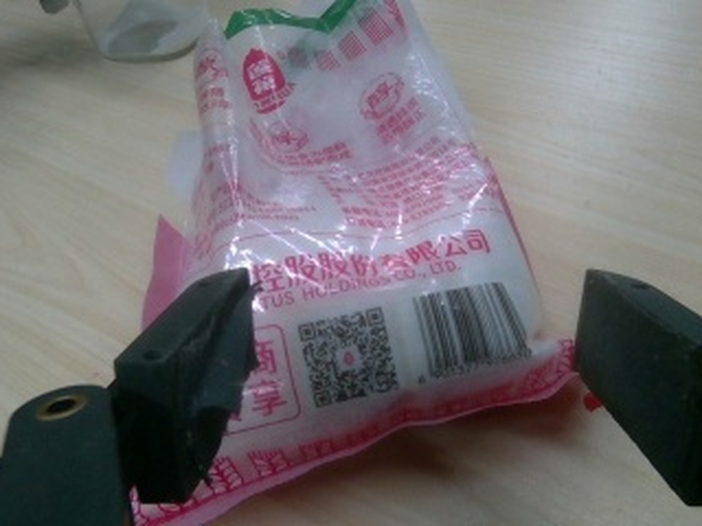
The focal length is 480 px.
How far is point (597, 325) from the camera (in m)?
0.09
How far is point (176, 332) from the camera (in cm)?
6.9
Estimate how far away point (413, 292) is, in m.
0.12
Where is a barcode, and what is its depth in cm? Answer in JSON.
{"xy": [470, 318], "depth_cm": 12.1}
